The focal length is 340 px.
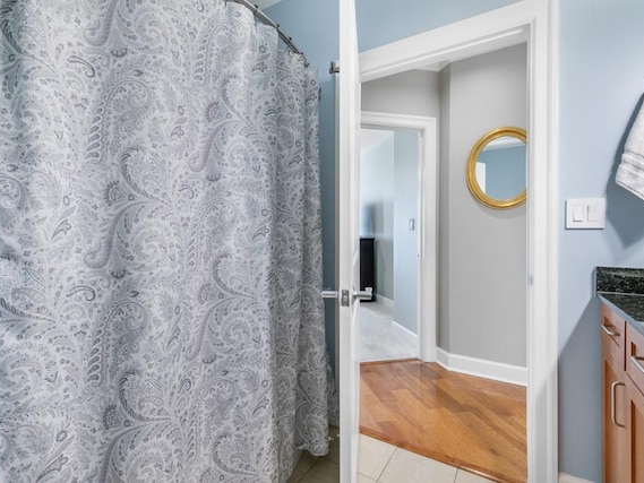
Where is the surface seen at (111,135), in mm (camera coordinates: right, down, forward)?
(-545, -275, 859)

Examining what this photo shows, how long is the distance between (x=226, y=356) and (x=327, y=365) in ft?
2.48

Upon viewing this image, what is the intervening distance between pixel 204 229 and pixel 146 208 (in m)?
0.22

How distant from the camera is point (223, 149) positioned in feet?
3.59

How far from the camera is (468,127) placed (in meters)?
2.70

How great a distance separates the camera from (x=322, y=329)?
165 centimetres

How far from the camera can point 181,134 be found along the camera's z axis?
966 mm

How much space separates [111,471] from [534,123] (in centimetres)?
185

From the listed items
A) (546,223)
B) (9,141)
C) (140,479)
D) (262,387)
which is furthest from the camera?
(546,223)

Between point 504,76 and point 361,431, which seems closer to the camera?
point 361,431

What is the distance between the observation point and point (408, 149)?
3.39 meters

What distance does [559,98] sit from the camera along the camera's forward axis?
1355mm

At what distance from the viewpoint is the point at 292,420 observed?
145 cm

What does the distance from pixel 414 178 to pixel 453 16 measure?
1.81 meters

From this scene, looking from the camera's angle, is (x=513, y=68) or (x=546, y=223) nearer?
(x=546, y=223)

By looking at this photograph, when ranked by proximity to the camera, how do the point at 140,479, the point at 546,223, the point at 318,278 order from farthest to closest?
the point at 318,278
the point at 546,223
the point at 140,479

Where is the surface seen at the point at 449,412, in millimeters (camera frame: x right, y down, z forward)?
(803, 1077, 2133)

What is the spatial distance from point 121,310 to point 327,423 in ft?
3.86

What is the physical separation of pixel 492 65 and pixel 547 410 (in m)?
2.37

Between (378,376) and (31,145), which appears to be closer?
(31,145)

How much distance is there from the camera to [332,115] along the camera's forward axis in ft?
6.21

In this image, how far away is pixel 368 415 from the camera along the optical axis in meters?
2.09

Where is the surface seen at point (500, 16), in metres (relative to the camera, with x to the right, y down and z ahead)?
(0.76, -0.97, 1.45)
